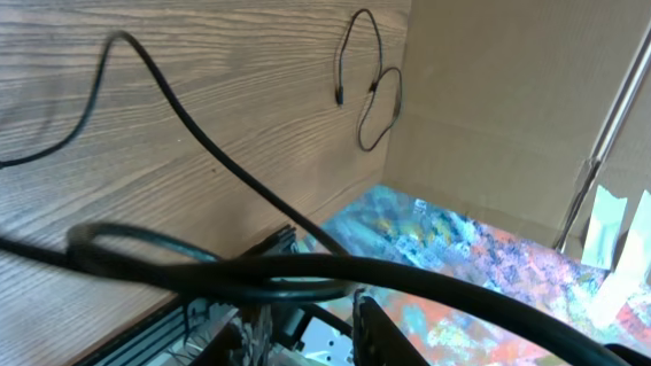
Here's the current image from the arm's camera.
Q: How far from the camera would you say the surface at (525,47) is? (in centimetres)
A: 74.1
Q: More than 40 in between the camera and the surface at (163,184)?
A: no
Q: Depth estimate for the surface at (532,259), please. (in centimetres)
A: 89.3
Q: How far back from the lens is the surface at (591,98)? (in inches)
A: 27.9
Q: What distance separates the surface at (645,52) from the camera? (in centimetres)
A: 64.5
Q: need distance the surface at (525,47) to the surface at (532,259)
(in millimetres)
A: 485
